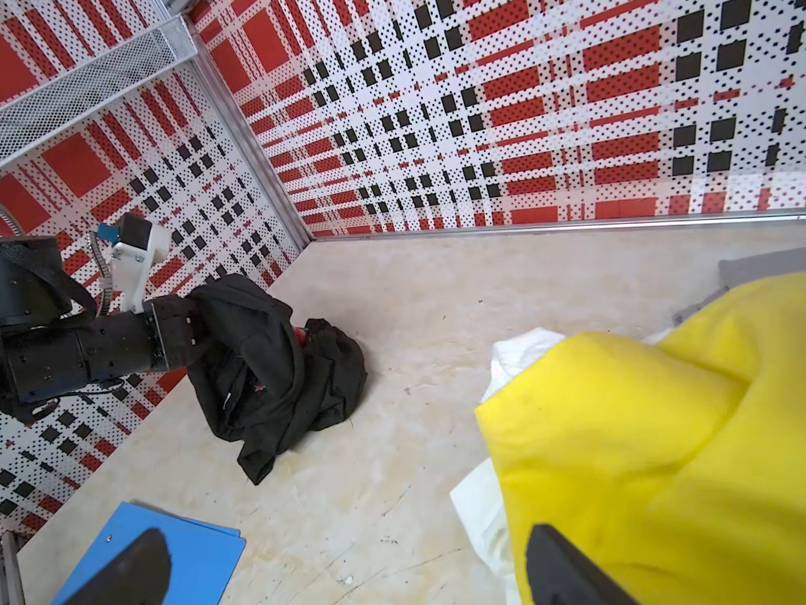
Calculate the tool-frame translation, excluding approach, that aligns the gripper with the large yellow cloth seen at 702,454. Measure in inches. 5.9 inches to the right / 1.1 inches down
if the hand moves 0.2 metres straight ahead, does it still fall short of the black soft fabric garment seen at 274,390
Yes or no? yes
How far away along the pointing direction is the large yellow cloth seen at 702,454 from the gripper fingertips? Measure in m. 0.060 metres
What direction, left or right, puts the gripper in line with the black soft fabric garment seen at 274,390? left
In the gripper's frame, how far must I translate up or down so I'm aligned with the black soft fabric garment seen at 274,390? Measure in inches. 5.9 inches down
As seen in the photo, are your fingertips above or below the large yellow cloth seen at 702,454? below
